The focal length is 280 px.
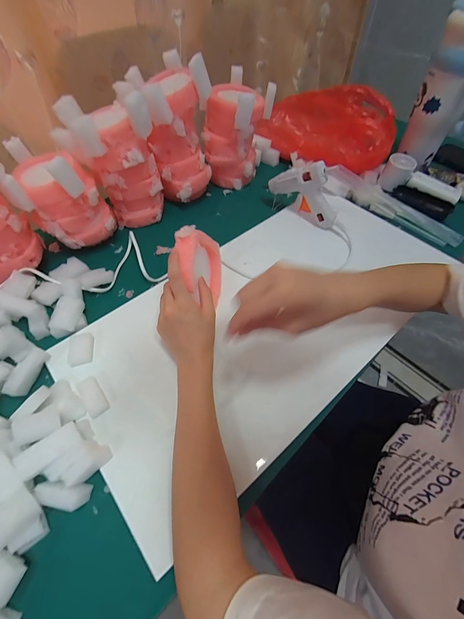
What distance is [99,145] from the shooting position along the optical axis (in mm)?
413

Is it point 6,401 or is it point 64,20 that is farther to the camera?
point 64,20

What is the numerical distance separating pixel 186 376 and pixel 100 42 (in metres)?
0.65

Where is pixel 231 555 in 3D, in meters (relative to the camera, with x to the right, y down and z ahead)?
(0.000, 0.203, 0.231)

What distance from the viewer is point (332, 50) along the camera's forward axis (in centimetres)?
80.8

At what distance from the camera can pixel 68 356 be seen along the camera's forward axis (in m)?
0.37

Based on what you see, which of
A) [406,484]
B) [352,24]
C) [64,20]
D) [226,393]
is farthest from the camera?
[352,24]

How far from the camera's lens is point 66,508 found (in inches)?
10.88

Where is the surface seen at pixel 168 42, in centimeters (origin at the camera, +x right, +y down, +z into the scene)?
(-13.4, -56.5, 59.5)

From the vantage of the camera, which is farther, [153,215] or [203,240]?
[153,215]

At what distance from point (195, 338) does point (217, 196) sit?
1.245 ft

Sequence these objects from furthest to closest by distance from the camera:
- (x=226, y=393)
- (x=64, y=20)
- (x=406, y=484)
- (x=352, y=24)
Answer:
1. (x=352, y=24)
2. (x=64, y=20)
3. (x=226, y=393)
4. (x=406, y=484)

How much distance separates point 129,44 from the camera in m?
0.56

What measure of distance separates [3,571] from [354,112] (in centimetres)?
83.2

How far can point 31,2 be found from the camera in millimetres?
442

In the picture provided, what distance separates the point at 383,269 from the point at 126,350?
1.108 feet

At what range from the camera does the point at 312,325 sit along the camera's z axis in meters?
0.24

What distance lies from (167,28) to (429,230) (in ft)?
2.20

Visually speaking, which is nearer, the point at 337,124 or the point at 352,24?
the point at 337,124

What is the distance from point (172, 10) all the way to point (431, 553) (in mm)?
899

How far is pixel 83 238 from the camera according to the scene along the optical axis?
473 mm

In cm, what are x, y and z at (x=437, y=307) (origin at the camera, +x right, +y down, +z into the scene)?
(25.6, -0.3, 35.0)

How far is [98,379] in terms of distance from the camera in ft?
1.19
